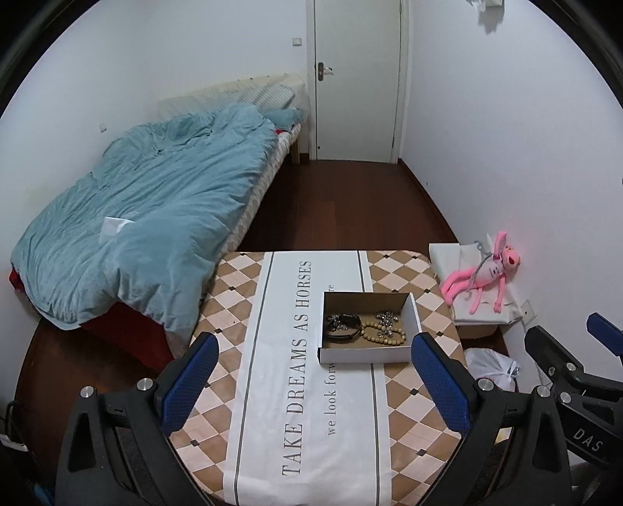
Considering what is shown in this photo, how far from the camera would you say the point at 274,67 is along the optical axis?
1581 millimetres

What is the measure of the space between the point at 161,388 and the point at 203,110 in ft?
8.114

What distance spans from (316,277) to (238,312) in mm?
197

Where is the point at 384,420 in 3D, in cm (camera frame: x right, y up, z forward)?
(12.0, -26.1, 32.8)

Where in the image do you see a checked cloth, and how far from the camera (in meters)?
(218, 296), 0.522 meters

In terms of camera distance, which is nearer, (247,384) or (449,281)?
(247,384)

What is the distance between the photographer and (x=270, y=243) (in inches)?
53.47

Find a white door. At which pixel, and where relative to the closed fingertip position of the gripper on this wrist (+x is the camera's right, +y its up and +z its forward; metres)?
[358,78], offset (0.413, 1.725, 1.522)

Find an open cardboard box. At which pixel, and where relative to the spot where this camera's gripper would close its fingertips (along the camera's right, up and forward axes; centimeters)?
[414,311], offset (18.4, -5.1, 27.4)

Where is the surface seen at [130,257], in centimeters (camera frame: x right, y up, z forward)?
(-37.9, 1.6, 39.0)

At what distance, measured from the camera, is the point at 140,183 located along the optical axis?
0.834 meters

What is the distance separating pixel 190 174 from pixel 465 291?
1.161m

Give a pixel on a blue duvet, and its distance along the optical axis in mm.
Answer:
(148, 218), 467 mm

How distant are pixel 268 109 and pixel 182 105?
3.028 ft

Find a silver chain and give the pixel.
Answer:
[343, 326]

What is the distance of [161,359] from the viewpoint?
52.2 centimetres

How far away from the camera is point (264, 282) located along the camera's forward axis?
55.3 centimetres

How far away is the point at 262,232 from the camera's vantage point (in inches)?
56.30

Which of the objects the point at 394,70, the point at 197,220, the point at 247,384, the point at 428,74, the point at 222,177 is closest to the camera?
the point at 247,384

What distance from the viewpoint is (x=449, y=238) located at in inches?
52.00

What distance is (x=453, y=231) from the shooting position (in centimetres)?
127.8

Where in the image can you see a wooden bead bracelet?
(384, 336)

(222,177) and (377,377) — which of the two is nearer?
(377,377)
